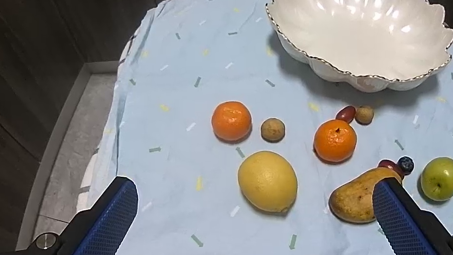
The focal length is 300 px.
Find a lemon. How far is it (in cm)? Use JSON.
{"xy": [267, 181], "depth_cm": 25.7}
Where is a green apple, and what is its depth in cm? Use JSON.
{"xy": [441, 178], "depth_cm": 25.2}
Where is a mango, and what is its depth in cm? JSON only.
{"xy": [356, 197], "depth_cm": 26.0}
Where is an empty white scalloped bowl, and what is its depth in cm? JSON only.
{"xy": [359, 20], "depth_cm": 47.3}
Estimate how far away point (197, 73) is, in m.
0.406
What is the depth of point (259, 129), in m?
0.349
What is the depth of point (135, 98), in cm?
37.8
